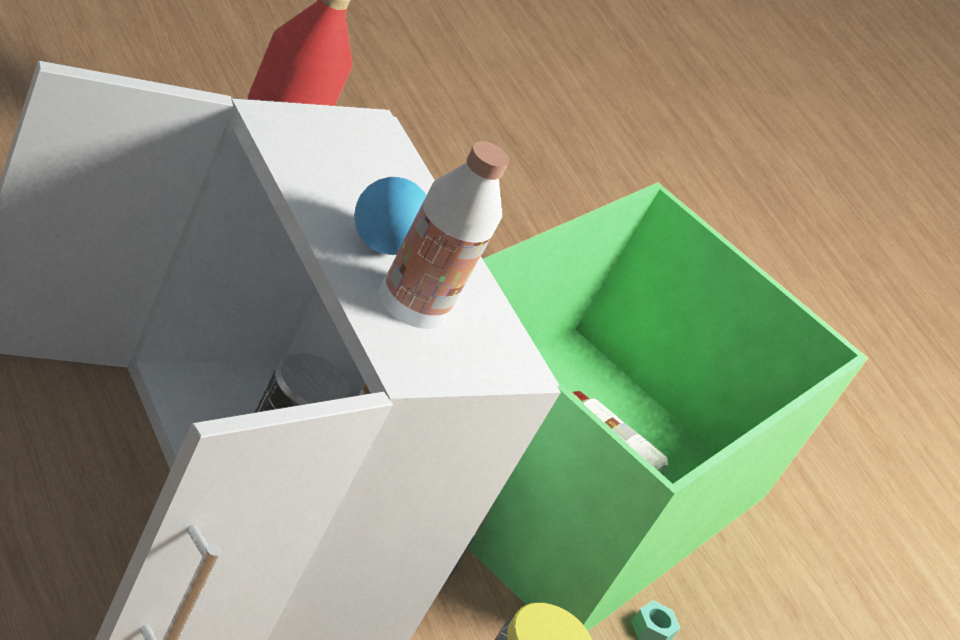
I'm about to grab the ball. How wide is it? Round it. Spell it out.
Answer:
five centimetres
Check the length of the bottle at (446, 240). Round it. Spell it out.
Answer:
sixteen centimetres
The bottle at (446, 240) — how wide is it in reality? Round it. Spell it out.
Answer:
six centimetres
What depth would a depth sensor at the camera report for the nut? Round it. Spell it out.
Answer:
one hundred seventy-eight centimetres
